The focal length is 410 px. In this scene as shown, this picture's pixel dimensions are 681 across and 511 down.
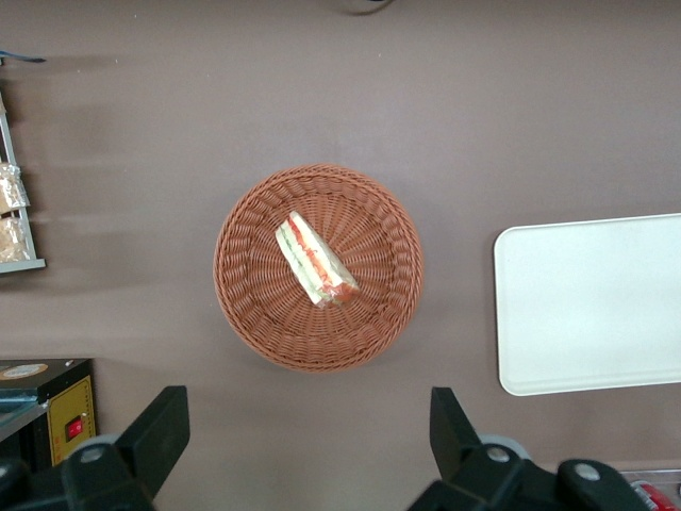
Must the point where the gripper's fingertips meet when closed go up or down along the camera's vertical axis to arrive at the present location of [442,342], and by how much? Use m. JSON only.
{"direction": "down", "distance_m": 0.074}

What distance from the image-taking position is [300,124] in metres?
0.611

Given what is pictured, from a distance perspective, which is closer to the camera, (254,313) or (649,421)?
(254,313)

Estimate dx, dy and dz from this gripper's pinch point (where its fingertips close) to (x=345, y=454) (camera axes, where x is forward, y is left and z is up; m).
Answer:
(0.500, -0.015, -0.259)

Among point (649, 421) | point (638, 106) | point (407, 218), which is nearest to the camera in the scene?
point (407, 218)

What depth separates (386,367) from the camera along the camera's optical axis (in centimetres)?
64.9

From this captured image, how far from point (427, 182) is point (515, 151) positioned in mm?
140

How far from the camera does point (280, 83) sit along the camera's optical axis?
605 mm

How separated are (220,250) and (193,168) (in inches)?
5.58

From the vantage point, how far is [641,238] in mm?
627

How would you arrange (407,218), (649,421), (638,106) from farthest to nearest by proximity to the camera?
(649,421), (638,106), (407,218)

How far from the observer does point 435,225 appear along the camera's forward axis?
0.626 meters

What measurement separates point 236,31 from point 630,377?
80.2 cm

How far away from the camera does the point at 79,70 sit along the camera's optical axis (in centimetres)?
60.3

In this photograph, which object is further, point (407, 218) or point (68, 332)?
point (68, 332)

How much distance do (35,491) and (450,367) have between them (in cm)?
61.2

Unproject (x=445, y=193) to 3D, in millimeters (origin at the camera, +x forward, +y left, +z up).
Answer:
(621, -153, 102)

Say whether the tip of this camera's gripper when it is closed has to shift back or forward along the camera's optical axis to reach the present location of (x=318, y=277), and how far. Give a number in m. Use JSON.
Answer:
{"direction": "forward", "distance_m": 0.363}

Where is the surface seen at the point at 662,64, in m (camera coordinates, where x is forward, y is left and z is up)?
(0.603, -0.467, 0.288)

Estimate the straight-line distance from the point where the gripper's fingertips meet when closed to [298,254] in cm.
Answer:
39.6

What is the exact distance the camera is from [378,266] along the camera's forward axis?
2.033 feet

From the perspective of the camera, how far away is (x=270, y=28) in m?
0.597

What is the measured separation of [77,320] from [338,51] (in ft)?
1.883

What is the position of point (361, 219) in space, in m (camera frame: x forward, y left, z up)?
(0.612, -0.026, 0.061)

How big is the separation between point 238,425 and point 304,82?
540 millimetres

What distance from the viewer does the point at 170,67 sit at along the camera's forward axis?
60.3cm

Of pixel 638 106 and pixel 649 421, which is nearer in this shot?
pixel 638 106
